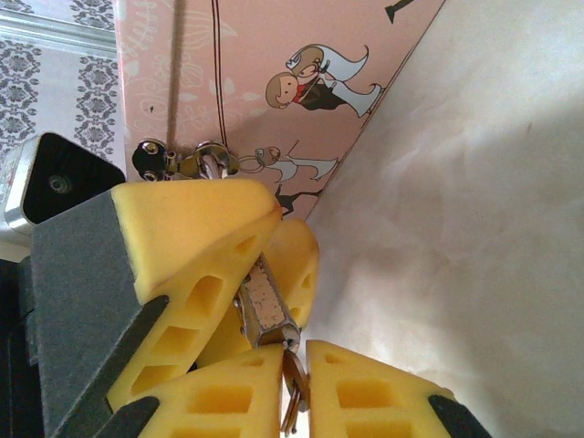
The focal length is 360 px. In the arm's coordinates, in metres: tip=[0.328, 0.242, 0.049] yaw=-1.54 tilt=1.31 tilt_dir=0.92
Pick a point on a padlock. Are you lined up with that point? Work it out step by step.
Padlock: at (264, 309)
Going straight down, the gripper lands at: (294, 358)
Error right in the picture ≈ 0.003 m
Error up in the picture ≈ 0.013 m
Picture right, in the arm's axes = (cos(yaw), sin(yaw)) = (cos(-1.54), sin(-1.54)) = (0.031, -1.000)
Picture up, in the arm's axes = (-sin(yaw), cos(yaw)) = (1.000, 0.031)
Move = error right × picture right + error up × picture up = 0.003 × (0.031, -1.000) + 0.013 × (1.000, 0.031) = (0.013, -0.003) m
Target = tip + move = (0.328, 0.242) + (0.013, -0.003) = (0.341, 0.239) m
Length of the move = √(0.013² + (-0.003)²) = 0.013 m
Lined up (within 0.02 m)? 0.013 < 0.02, so yes
